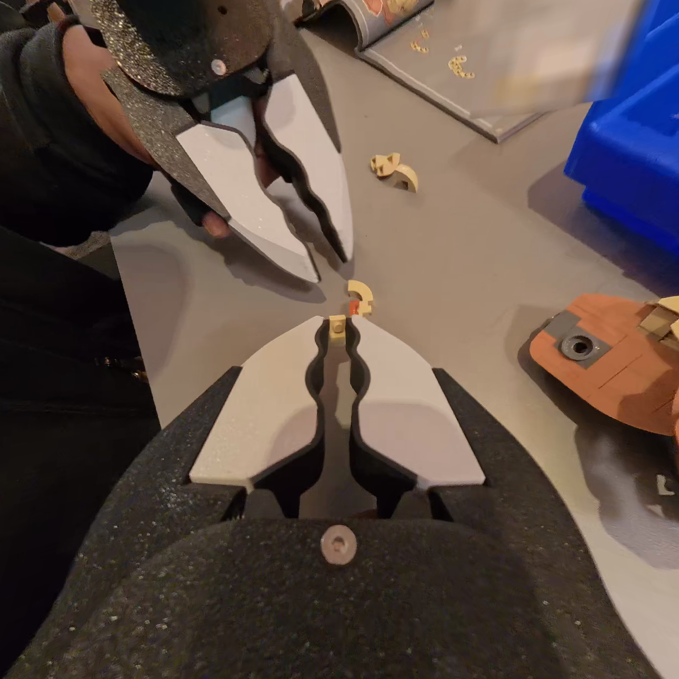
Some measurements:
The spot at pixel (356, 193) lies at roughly 22.9 cm from the camera.
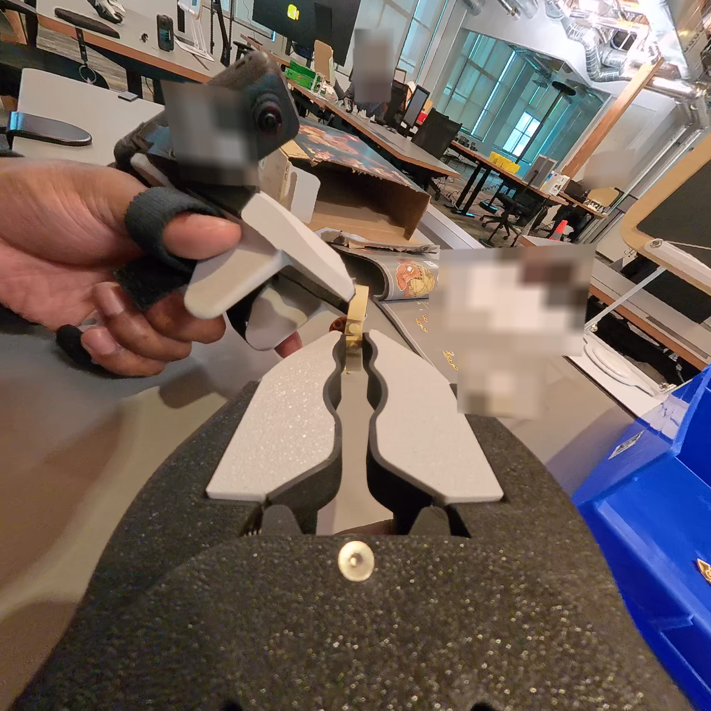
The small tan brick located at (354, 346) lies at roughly 13.5 cm from the camera.
